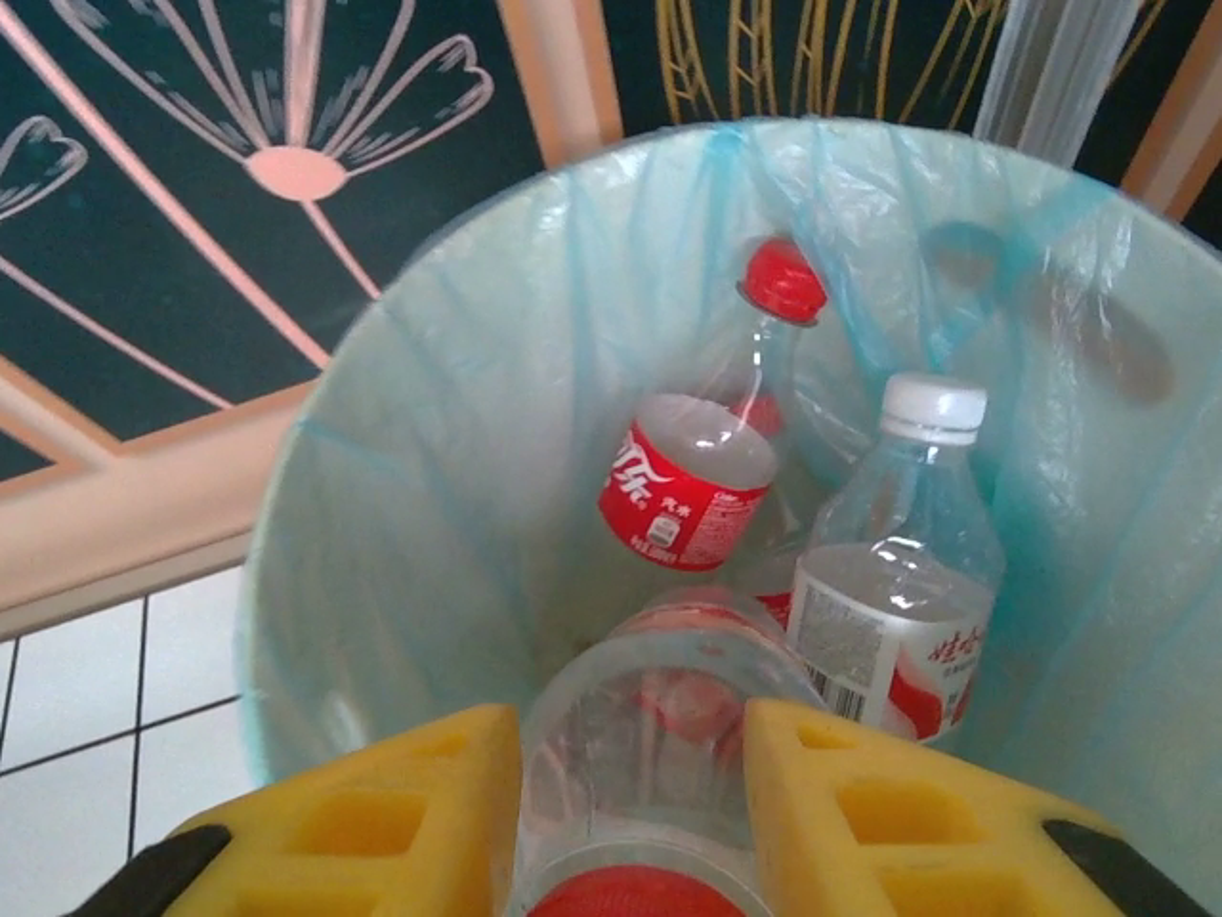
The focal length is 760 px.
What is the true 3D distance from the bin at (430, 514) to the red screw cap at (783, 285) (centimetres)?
15 cm.
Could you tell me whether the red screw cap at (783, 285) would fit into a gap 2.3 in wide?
Yes.
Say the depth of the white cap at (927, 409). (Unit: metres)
0.21 m.
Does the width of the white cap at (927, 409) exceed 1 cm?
Yes.
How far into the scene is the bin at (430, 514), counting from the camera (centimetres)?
27 cm.
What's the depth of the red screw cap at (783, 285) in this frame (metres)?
0.25 m.
